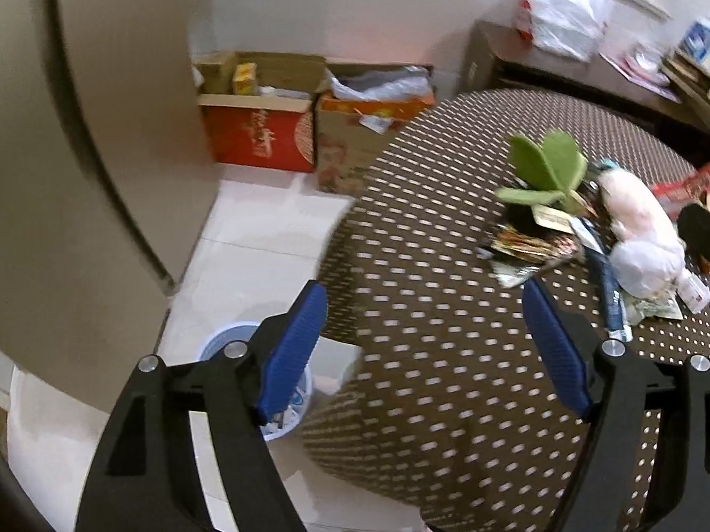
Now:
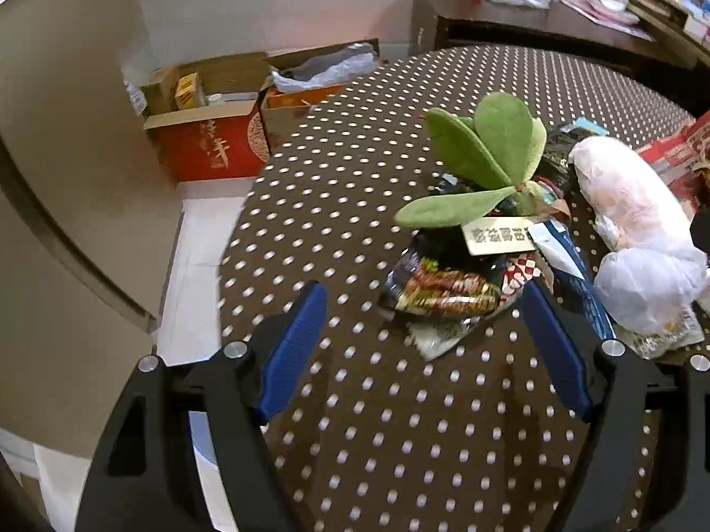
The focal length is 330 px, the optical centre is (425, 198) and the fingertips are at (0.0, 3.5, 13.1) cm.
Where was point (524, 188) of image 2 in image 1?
[569, 194]
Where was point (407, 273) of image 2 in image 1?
[498, 228]
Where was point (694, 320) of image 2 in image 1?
[675, 302]
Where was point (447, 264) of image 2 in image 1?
[519, 230]
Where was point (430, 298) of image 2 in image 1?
[513, 245]
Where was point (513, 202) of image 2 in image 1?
[561, 202]
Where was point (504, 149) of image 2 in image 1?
[559, 168]
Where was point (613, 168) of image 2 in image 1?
[627, 190]
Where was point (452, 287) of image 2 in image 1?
[524, 242]
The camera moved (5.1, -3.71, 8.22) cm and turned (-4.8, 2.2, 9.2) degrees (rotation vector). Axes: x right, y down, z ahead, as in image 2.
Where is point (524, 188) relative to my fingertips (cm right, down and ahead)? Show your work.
Match in image 1: (569, 194)
Lens distortion: too large to triangulate
Estimated depth ≈ 17.5 cm
Right of the camera ≈ 5.4 cm
Down from the camera ≈ -0.5 cm
Offset = (right, down, depth) - fingertips = (5.4, -0.5, 17.5) - (0.0, 3.5, 13.1) = (5.4, -4.0, 4.4) cm
Between the fingers? no
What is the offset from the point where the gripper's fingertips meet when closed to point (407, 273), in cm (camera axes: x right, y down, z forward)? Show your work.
Match in image 1: (498, 228)
Lens distortion: small
With the camera's turn undone = (498, 228) rotated by (4.8, -2.2, -9.2) degrees = (486, 189)
Shift in y = 189 - 273 = -84 px
Pixels from centre = 189 - 198 = -9 px
Depth = (focal length × move down - pixels from centre × move ahead) / shift = (330 × (-3.71) - (-9) × 8.22) / (-84) = (-1224.3 - (-73.98)) / (-84) = -1150.32 / (-84) = 13.7 cm
Right of the camera = (x - centre x) × depth / focal length = (407 - 425) × 13.7 / 330 = -0.7 cm
Down from the camera = (y - centre y) × depth / focal length = (273 - 198) × 13.7 / 330 = 3.1 cm
Offset = (right, down, depth) - fingertips = (-0.7, 3.1, 13.7) - (0.0, 3.5, 13.1) = (-0.7, -0.4, 0.6) cm
Between the fingers? maybe
